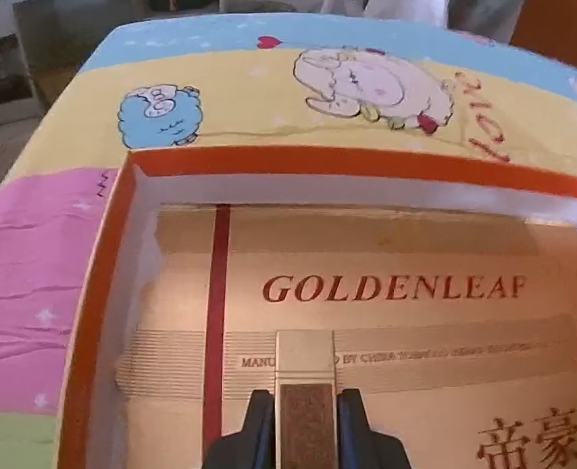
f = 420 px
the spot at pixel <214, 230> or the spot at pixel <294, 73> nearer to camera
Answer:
The spot at pixel <214, 230>
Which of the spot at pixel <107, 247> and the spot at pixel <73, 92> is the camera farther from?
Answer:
The spot at pixel <73, 92>
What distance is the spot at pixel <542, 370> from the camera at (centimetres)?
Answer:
Around 13.4 cm
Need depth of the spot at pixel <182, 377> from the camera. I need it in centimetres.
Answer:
Around 12.8 cm
